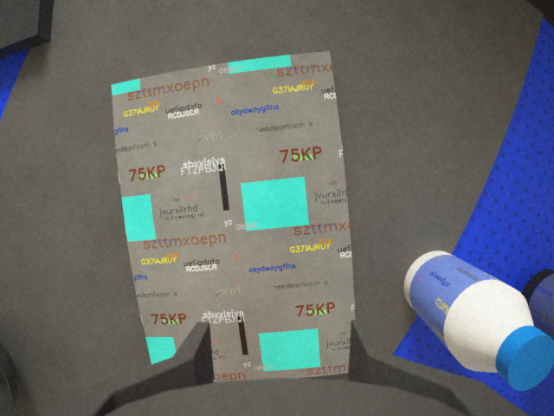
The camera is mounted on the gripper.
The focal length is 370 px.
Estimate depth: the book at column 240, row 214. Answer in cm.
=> About 26.2 cm from the camera.
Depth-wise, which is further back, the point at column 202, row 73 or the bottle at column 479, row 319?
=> The point at column 202, row 73 is deeper.
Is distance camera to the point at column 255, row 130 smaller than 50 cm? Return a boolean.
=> True
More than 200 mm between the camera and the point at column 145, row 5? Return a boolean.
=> True
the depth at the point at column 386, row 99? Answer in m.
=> Close to 0.263 m.
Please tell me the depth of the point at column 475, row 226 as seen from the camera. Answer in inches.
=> Maybe 10.7 in.
